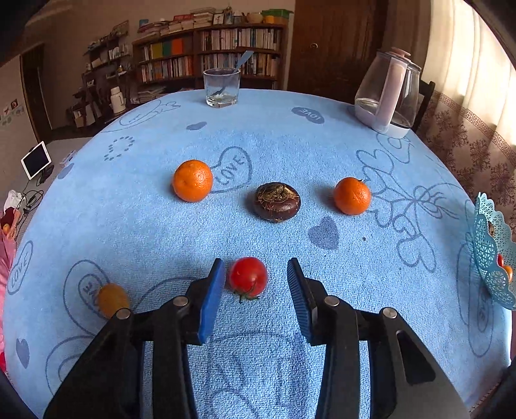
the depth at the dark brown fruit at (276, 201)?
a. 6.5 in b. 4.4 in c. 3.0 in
a
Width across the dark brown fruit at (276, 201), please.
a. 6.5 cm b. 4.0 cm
b
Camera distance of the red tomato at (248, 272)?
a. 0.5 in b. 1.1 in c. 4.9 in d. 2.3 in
c
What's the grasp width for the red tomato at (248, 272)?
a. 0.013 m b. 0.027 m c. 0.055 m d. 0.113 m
b
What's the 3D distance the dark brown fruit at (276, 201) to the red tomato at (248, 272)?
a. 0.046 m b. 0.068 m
b
